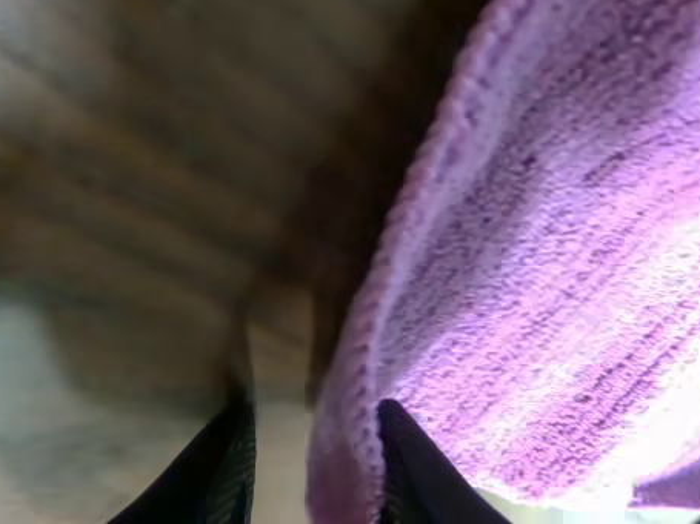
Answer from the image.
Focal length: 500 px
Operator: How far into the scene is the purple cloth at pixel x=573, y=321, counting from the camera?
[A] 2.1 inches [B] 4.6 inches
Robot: [B] 4.6 inches
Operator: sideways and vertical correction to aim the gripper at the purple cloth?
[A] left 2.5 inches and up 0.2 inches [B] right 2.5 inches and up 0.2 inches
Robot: [B] right 2.5 inches and up 0.2 inches
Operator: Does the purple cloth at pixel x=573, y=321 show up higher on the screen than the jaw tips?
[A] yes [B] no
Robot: [A] yes
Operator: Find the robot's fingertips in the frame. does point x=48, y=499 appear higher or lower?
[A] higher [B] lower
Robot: [B] lower
